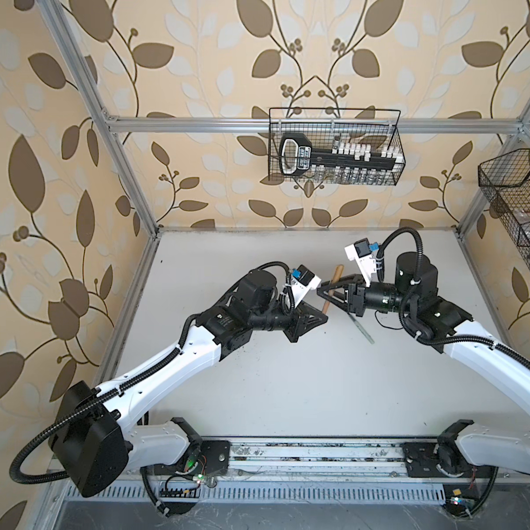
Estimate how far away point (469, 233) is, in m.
1.233
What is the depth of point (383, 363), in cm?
89.4
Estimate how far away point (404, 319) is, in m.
0.592
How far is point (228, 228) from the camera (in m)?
1.253
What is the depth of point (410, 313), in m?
0.586
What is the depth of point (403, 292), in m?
0.590
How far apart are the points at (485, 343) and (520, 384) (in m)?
0.068
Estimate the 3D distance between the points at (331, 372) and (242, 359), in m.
0.251
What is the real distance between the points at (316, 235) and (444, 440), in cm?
75.7
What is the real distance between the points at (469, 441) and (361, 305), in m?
0.334
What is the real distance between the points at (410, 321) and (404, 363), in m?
0.371
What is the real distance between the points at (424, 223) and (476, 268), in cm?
24.2
